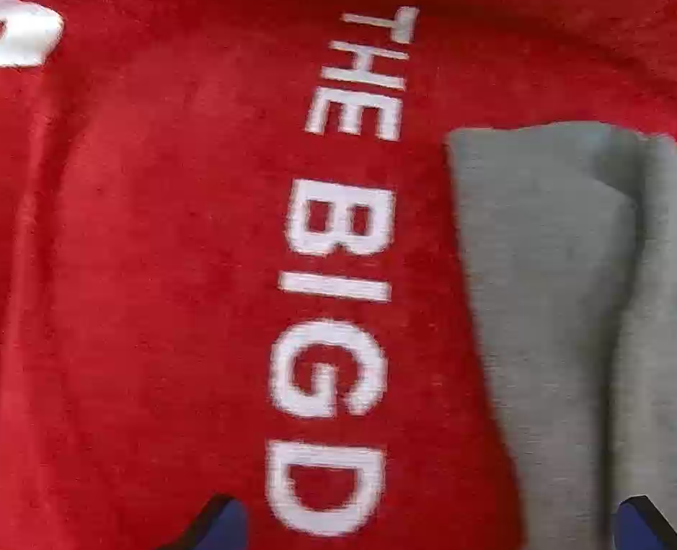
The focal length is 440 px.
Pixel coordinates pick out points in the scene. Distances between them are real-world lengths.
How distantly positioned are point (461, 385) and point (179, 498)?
10.9 cm

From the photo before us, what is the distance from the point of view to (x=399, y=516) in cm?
13.5

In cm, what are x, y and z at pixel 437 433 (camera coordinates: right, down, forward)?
(3.4, 5.5, 14.5)

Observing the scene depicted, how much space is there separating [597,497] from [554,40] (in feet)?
0.770

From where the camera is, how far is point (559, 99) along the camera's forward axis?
0.637 ft

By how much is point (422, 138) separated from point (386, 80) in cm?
3.6

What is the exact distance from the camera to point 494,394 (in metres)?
0.146

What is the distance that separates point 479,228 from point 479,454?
8.5 centimetres

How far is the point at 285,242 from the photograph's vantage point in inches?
6.50

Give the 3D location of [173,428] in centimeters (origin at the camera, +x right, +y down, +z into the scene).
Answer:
(-6.0, 5.0, 14.2)

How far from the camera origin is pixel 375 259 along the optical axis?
0.165 metres

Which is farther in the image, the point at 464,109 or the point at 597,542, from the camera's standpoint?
the point at 464,109

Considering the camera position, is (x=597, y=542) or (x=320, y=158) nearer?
(x=597, y=542)

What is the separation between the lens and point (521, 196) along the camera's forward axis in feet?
0.543

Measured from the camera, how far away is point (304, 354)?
0.152 m

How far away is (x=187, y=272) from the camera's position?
6.27 inches

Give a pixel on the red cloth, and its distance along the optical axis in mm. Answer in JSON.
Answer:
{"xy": [138, 382], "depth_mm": 146}
